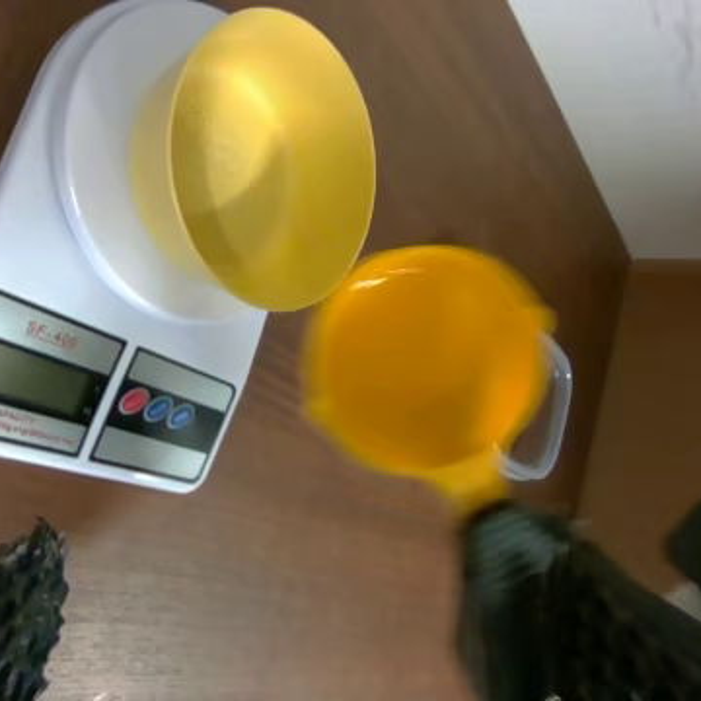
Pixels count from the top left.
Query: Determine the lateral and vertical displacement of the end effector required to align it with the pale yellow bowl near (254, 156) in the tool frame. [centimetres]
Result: 2.8 to the left; 2.2 up
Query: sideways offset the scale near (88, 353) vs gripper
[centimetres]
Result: 9.6 to the left
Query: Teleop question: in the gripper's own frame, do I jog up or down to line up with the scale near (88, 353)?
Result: down
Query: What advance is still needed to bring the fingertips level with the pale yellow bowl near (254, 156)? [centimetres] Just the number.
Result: 24.3
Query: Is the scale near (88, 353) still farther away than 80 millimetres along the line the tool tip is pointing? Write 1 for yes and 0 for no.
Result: 1
